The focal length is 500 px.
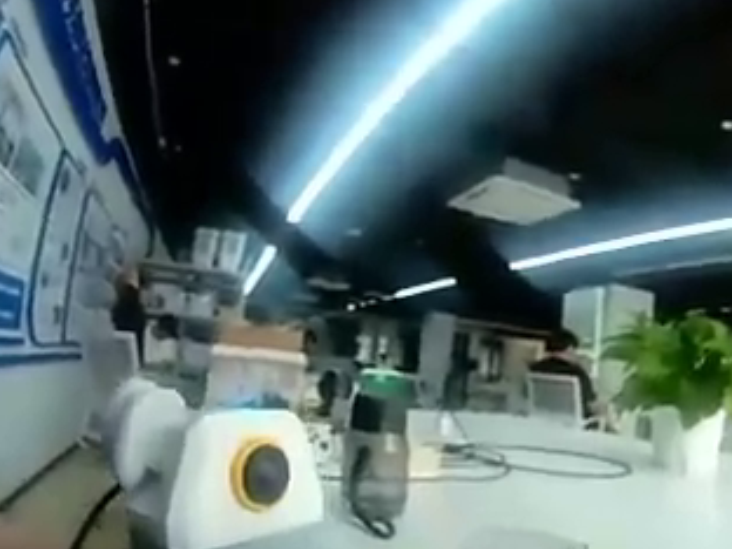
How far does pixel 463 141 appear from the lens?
11.826ft

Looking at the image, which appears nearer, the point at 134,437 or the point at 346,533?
the point at 134,437

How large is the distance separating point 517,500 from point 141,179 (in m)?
4.992

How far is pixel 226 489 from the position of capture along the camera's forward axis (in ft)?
0.521

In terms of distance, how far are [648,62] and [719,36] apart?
0.453m

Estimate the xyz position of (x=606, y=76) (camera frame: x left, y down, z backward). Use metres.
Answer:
(-1.298, -1.217, -2.520)

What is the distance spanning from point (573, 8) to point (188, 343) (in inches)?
170.21

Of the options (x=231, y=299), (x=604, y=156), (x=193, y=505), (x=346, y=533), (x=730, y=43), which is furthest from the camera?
(x=231, y=299)

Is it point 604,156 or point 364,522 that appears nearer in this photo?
point 364,522

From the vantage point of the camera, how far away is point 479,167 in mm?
3880

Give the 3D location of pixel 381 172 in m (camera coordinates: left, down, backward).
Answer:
(-0.101, -0.884, -4.315)

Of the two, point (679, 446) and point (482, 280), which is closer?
point (679, 446)

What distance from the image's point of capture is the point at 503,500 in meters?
0.577

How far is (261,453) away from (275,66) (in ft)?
11.315

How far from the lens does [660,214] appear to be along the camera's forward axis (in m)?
3.682

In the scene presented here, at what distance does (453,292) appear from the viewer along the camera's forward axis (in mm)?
5761

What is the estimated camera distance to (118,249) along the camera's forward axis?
14.456ft

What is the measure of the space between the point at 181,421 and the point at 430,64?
2.862 metres

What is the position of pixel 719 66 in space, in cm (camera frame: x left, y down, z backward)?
(-178.7, -124.9, -206.9)

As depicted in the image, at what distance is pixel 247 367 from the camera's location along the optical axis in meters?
1.137

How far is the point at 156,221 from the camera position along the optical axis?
16.736 ft

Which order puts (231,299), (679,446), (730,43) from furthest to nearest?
(231,299)
(730,43)
(679,446)

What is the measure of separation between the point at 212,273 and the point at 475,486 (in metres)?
4.750
